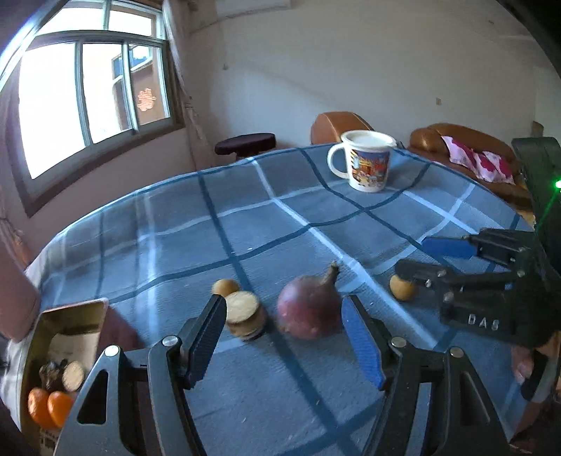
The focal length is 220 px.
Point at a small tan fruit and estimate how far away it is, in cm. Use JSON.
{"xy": [224, 287], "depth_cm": 19.0}
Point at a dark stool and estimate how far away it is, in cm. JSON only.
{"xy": [245, 144], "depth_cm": 184.9}
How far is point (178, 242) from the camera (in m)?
0.277
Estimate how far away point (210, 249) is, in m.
0.268
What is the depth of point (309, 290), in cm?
14.9
